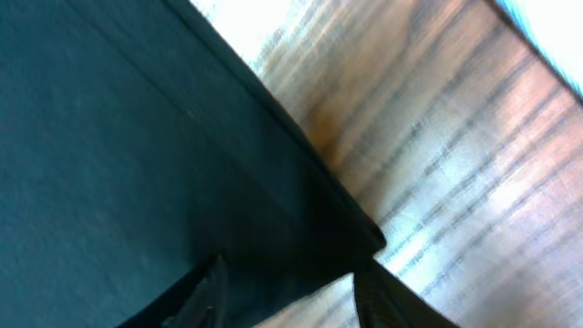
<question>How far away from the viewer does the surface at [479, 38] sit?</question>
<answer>Estimated at 77 mm.</answer>
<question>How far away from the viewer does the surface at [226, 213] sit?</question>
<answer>Estimated at 96 mm.</answer>
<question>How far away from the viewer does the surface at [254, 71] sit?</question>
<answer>Estimated at 83 mm.</answer>
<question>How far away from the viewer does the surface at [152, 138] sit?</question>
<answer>Estimated at 91 mm.</answer>
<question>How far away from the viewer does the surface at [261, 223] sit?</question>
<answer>Estimated at 97 mm.</answer>
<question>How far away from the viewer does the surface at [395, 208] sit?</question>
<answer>Estimated at 93 mm.</answer>
